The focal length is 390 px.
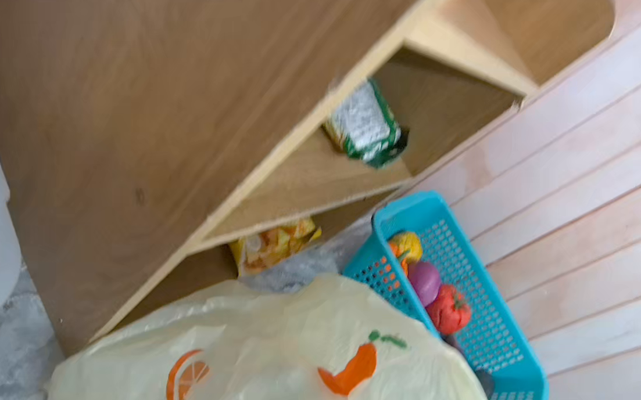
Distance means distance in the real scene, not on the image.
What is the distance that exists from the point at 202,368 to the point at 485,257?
1.920ft

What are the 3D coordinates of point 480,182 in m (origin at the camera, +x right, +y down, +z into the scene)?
(0.287, -0.028, 0.682)

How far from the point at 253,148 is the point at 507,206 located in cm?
61.6

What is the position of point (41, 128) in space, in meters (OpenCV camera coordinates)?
(-0.175, -0.042, 0.258)

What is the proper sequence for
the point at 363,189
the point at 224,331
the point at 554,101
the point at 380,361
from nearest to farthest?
the point at 380,361, the point at 224,331, the point at 363,189, the point at 554,101

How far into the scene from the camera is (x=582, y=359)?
0.623 meters

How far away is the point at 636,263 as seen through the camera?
0.565 m

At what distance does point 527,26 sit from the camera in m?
0.362

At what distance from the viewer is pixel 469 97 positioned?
401 mm

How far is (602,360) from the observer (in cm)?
60.5

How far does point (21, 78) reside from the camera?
0.862ft

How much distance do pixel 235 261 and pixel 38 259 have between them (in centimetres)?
16.7

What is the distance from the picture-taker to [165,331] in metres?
0.267

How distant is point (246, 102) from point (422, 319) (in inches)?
14.50

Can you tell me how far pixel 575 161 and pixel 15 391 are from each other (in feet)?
2.329

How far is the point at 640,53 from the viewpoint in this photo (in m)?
0.534

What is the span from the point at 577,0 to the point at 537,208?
1.223 feet

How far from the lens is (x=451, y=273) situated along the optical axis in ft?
2.188

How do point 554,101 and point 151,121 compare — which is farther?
point 554,101

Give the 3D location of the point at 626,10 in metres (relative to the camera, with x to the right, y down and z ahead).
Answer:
(0.435, -0.252, 0.538)

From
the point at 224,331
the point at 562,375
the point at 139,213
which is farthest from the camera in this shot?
the point at 562,375

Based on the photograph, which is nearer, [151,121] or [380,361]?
[151,121]

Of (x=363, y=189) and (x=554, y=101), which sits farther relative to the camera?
(x=554, y=101)
